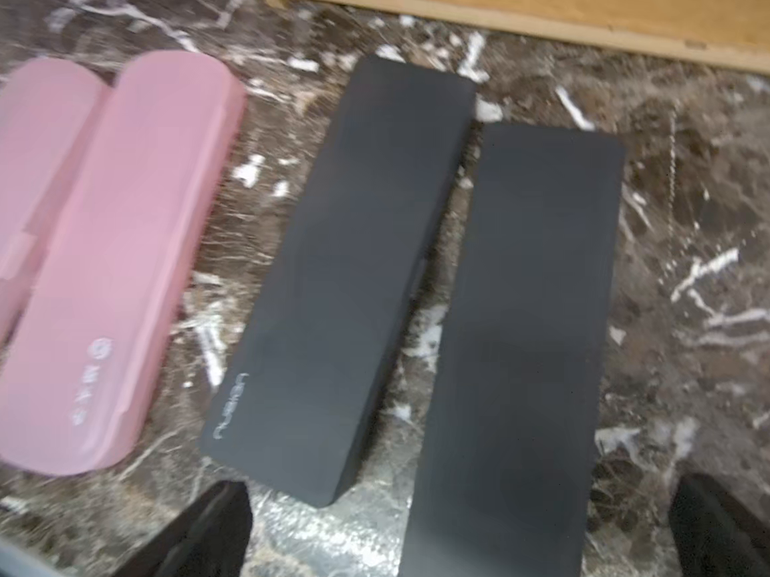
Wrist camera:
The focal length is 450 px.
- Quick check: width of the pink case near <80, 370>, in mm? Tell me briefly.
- Roughly 77 mm.
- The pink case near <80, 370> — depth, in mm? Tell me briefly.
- About 219 mm from the camera.
